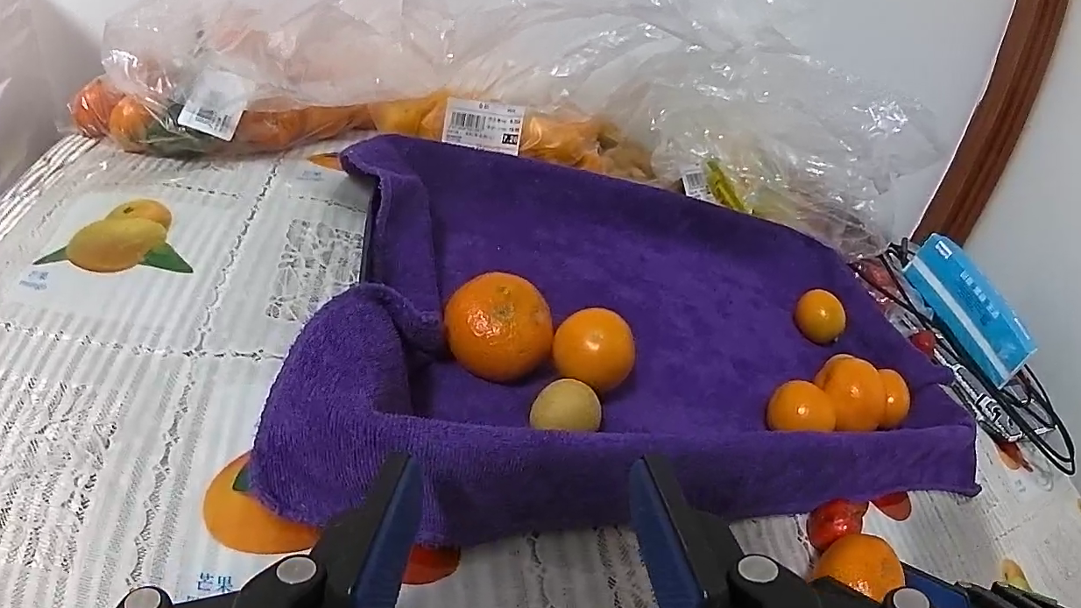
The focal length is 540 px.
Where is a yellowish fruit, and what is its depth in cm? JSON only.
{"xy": [566, 406], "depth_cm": 18.3}
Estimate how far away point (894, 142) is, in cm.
23.9
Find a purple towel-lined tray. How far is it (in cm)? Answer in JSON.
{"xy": [624, 265], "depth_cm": 31.3}
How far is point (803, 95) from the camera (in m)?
0.28
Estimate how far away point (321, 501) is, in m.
0.14
